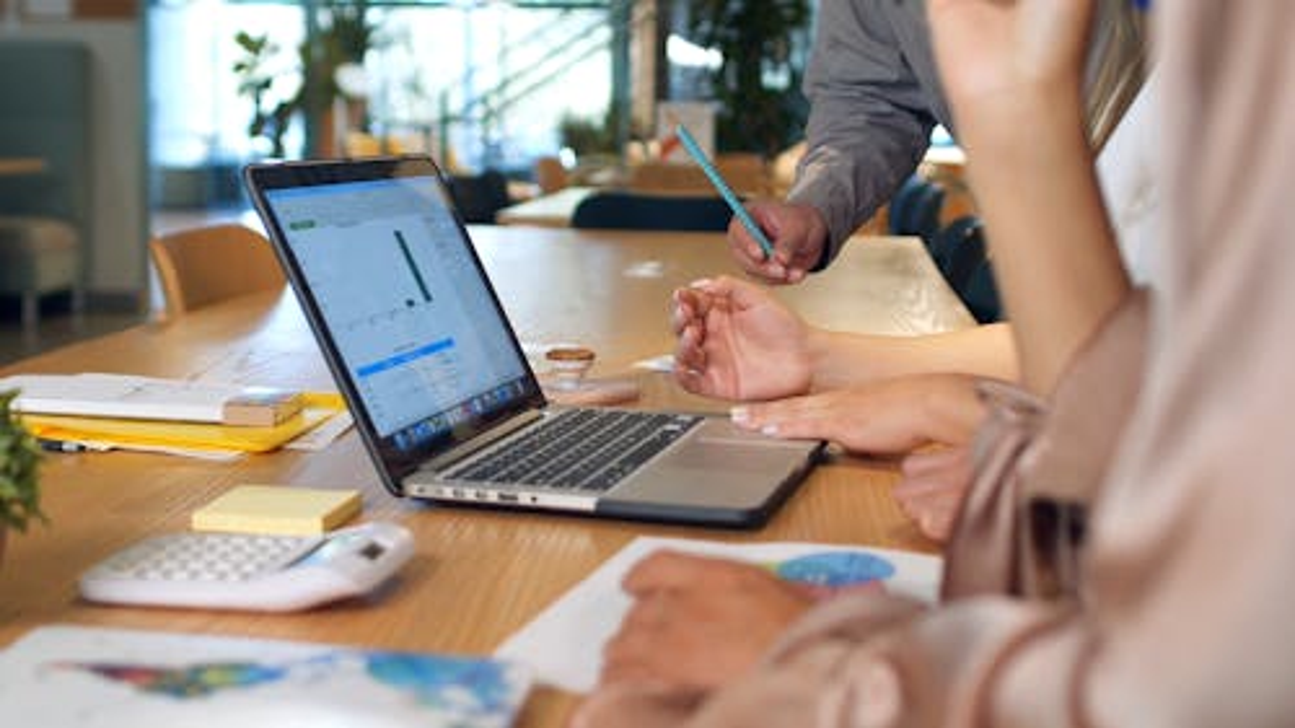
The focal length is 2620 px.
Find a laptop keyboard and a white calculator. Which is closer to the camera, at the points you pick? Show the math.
Laptop keyboard: pixel (578, 449), depth ≈ 150.6 cm
White calculator: pixel (249, 568), depth ≈ 123.9 cm
Compare the depths: 123.9 < 150.6
Answer: white calculator
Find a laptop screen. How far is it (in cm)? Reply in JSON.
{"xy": [402, 307], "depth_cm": 151.1}
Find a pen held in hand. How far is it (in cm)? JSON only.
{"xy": [723, 190], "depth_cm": 184.8}
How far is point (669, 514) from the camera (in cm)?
136.7
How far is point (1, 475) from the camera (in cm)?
120.5
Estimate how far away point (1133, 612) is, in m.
0.910
